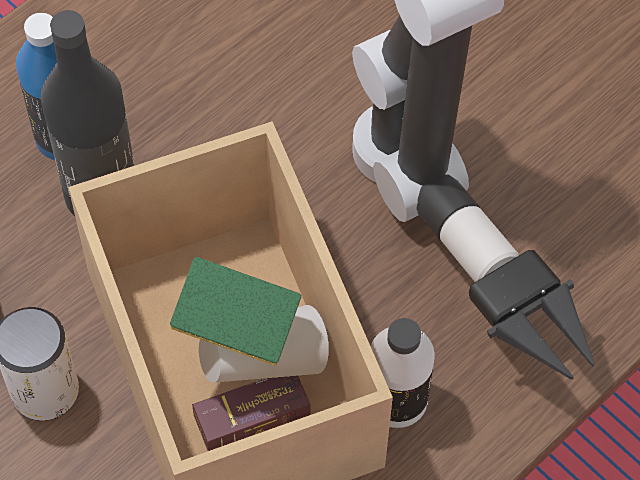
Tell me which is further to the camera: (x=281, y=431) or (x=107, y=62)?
(x=107, y=62)

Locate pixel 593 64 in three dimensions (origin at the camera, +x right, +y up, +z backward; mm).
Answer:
(292, 188, -1937)

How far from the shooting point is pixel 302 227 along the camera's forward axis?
167.1 cm

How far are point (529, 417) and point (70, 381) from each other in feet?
1.445

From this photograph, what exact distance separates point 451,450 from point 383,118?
33.2 centimetres

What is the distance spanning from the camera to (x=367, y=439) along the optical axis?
1.638 m

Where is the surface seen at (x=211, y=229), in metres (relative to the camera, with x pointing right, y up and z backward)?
(-0.109, 0.011, -1.818)

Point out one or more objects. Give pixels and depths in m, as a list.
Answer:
- sponge [235,311]: 1.635 m
- box [250,410]: 1.713 m

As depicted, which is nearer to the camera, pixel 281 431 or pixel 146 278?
pixel 281 431

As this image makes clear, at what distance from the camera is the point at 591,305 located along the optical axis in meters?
1.803

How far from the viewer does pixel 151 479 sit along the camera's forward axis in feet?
5.624

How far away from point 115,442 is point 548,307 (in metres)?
0.431

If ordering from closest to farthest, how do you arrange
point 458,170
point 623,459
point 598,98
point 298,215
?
point 298,215
point 458,170
point 598,98
point 623,459

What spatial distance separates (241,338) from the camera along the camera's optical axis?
1631 mm

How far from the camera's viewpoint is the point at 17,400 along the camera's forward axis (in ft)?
5.606

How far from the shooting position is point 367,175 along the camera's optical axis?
1.861 m

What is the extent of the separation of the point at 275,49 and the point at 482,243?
14.29 inches

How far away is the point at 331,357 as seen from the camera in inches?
68.94
